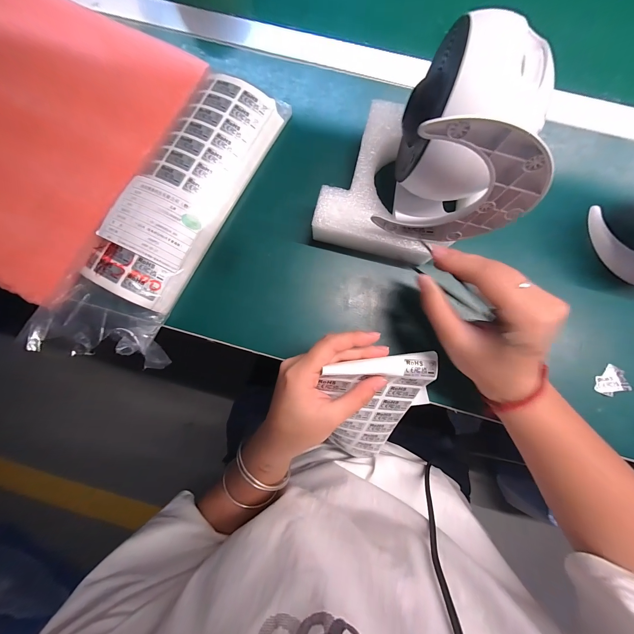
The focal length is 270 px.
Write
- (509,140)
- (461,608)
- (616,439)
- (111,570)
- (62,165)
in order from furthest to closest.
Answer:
(62,165) > (616,439) > (111,570) > (461,608) > (509,140)

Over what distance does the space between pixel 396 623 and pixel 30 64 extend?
650 millimetres

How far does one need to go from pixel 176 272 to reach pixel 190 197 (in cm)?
7.8

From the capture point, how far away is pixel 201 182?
0.28 metres

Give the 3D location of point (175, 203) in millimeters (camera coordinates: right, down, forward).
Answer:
(-143, -115, 270)

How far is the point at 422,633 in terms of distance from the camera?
0.16 meters

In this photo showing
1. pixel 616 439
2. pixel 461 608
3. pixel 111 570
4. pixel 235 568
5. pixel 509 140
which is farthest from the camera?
pixel 616 439

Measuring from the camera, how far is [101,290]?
260 millimetres

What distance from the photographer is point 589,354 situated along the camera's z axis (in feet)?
0.92

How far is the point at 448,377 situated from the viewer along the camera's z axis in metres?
0.27

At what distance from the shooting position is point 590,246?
11.50 inches

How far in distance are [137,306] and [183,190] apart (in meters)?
0.13

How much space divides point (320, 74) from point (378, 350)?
330 millimetres

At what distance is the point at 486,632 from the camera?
0.547ft

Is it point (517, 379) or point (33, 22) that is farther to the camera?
point (33, 22)

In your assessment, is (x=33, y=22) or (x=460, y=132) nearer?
(x=460, y=132)

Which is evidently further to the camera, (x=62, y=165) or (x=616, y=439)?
(x=62, y=165)

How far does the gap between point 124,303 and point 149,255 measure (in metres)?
0.05

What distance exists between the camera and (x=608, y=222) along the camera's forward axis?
0.944ft

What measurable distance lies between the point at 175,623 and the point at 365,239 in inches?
12.67

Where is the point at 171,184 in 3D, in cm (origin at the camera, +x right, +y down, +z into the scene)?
(-14.8, -13.5, 27.4)

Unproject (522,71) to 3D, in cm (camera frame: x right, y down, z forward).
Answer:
(13.4, -15.9, 17.5)

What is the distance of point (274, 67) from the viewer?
0.32 meters
